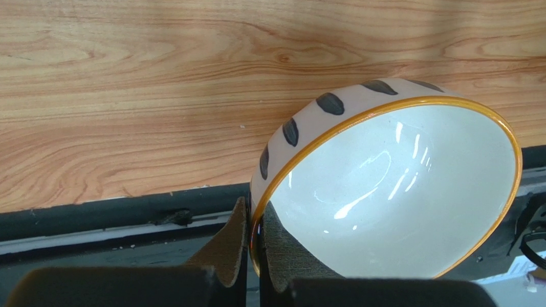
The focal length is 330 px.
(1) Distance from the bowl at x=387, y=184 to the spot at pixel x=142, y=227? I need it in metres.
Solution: 0.152 m.
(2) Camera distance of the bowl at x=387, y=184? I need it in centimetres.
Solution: 16.7 cm.
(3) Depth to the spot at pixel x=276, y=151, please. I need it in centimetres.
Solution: 12.0 cm.
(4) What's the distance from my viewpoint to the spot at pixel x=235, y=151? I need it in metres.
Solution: 0.187 m.
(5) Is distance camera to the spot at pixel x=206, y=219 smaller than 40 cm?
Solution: Yes.
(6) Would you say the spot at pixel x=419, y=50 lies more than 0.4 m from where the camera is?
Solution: No.
